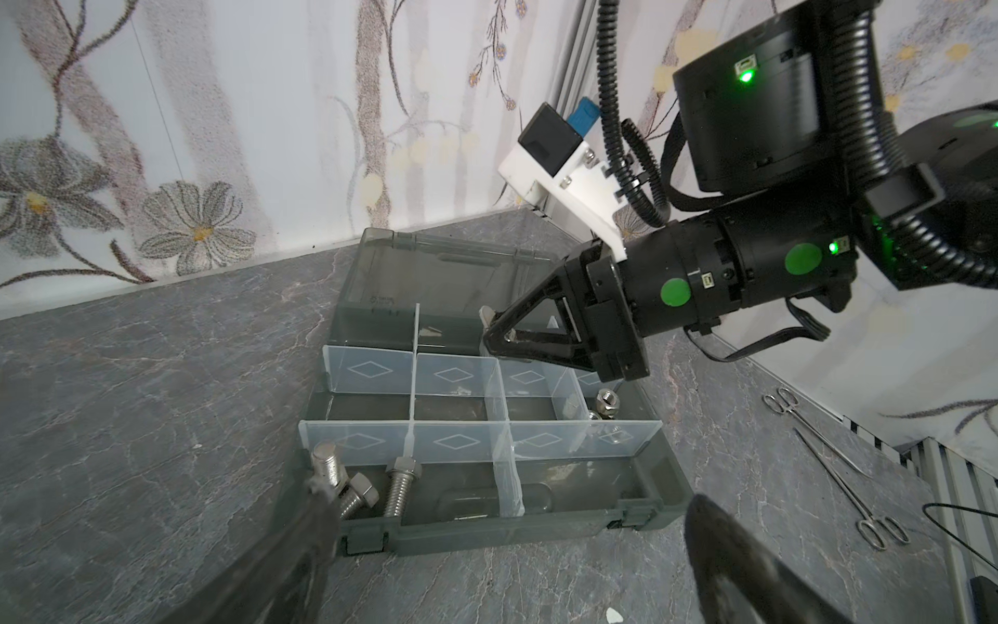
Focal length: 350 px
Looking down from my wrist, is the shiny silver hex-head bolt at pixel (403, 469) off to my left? Yes
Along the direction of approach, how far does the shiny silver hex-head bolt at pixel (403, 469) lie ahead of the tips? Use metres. 0.11 m more.
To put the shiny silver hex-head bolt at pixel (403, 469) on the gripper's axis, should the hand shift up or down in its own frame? Go down.
